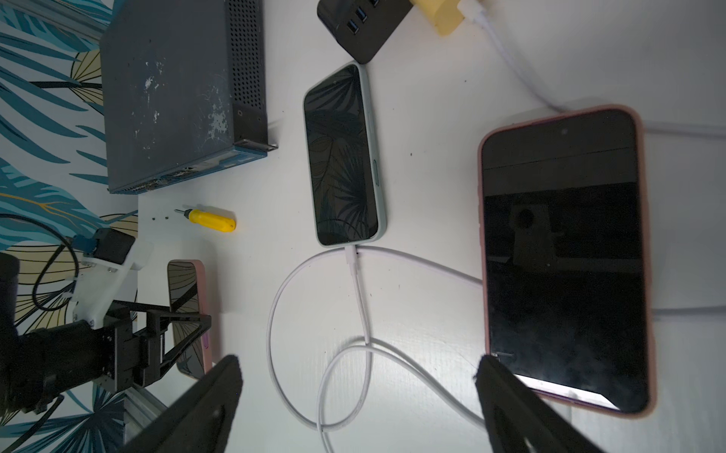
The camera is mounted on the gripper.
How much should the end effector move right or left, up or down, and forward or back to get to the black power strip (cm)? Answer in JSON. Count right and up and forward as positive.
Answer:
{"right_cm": 0.1, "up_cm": 12.9, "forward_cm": 17.5}
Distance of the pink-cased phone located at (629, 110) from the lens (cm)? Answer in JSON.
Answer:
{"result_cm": 12.6}
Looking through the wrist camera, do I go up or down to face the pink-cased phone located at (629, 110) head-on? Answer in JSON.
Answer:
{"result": "up"}
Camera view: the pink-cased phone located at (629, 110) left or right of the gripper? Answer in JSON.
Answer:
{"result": "right"}
